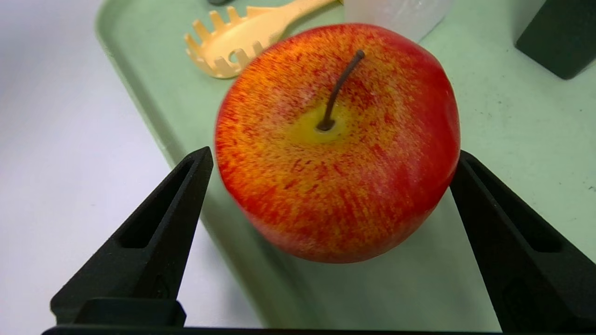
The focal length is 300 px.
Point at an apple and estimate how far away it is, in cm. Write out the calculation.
Position in the image: (338, 123)
Edges: (243, 212), (441, 67)
Size in pixels = √((441 - 243)² + (212 - 67)²) = 245 px
Actual size ≈ 7.3 cm
Depth = focal length · actual size / size in pixels = 300 · 7.3 / 245 = 8.9 cm
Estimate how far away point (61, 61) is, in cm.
21.2
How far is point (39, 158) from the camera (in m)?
0.183
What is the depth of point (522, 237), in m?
0.080
